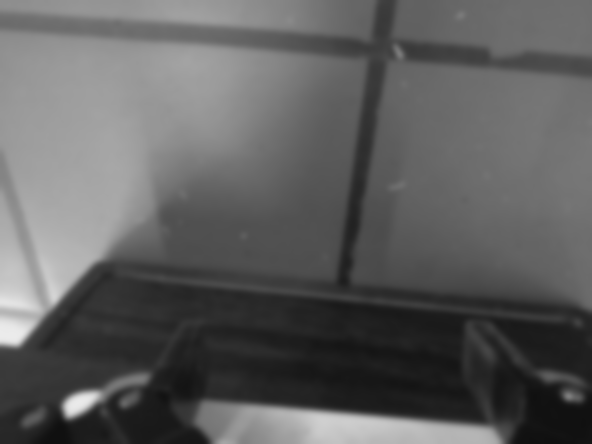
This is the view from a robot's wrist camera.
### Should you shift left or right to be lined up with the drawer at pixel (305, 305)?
left

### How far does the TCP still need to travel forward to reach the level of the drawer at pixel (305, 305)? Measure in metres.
0.122

